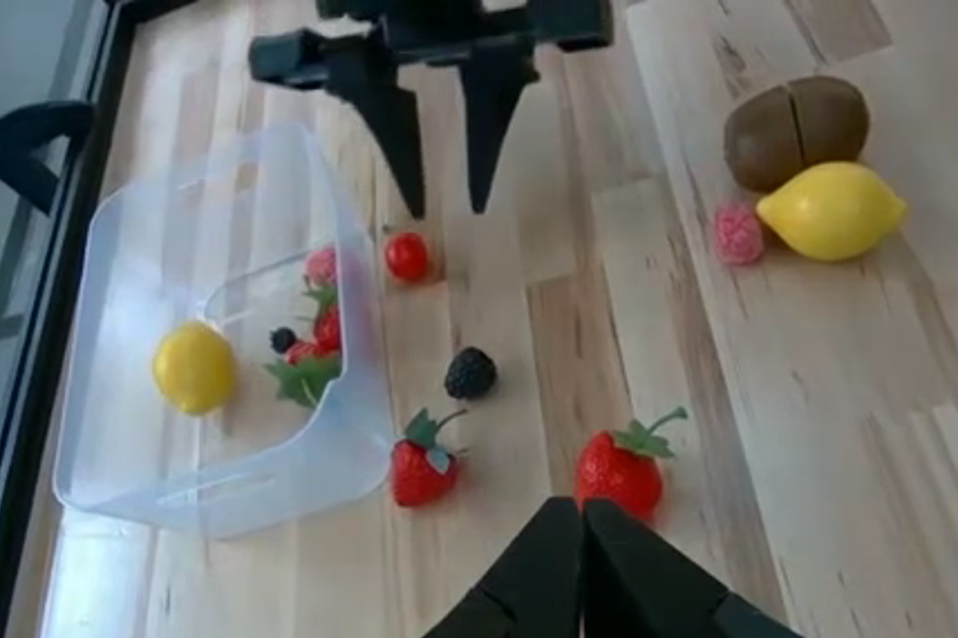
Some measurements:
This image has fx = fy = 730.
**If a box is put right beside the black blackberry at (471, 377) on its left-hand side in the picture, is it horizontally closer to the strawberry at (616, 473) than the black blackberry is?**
No.

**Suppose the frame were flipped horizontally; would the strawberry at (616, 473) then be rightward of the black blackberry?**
No.

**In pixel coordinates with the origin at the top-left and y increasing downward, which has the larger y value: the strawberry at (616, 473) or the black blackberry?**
The strawberry.

